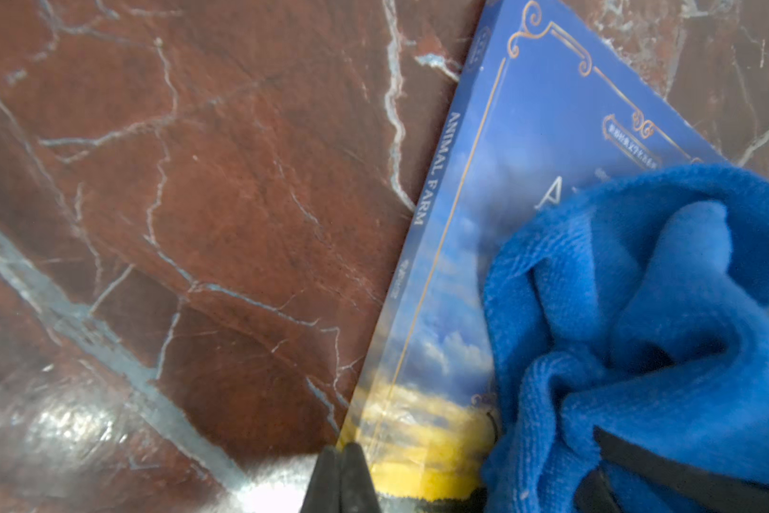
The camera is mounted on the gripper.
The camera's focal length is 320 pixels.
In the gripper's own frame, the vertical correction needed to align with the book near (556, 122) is 0.084m up.
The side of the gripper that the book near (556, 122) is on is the right.
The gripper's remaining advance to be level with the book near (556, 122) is 0.058m.
